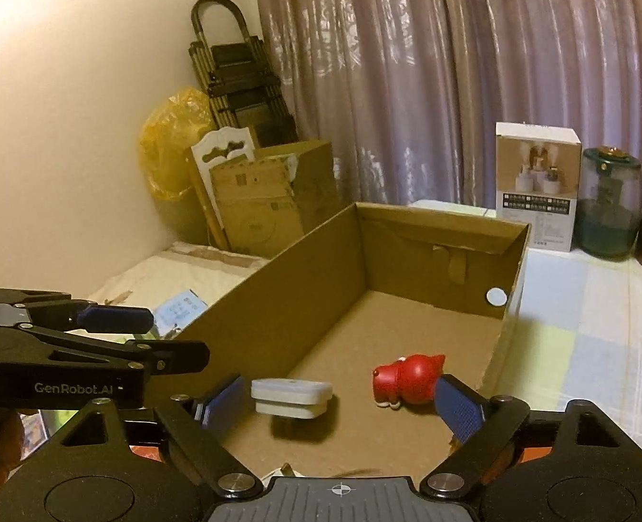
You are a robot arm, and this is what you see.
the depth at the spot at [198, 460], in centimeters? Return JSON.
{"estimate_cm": 6.1}

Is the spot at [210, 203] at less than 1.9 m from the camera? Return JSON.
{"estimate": true}

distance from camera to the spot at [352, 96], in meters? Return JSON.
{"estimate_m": 1.574}

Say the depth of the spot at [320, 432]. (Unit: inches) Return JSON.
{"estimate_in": 12.0}

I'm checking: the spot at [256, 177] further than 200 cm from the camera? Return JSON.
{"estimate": false}

